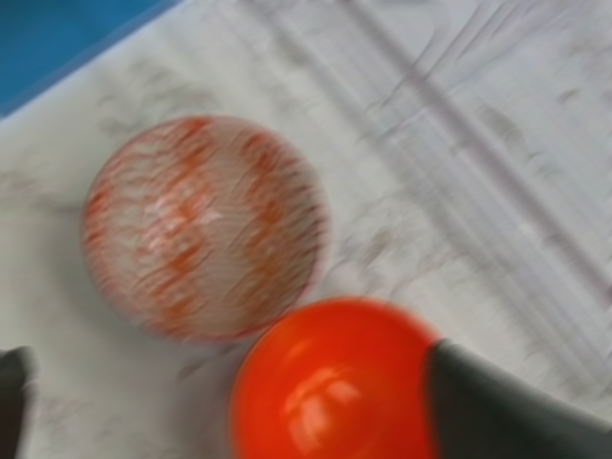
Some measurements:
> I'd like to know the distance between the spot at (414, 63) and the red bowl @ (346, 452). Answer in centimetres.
25.1cm
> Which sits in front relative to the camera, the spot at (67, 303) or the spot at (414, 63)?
The spot at (67, 303)
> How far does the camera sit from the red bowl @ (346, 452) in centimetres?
33.6cm
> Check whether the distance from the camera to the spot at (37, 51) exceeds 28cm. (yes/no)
Yes
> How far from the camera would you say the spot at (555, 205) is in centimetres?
43.6cm
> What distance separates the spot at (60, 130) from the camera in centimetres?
40.2cm
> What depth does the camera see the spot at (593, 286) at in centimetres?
39.9cm
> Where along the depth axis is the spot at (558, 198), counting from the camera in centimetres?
43.8cm
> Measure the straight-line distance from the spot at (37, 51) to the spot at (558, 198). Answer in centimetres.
32.8cm
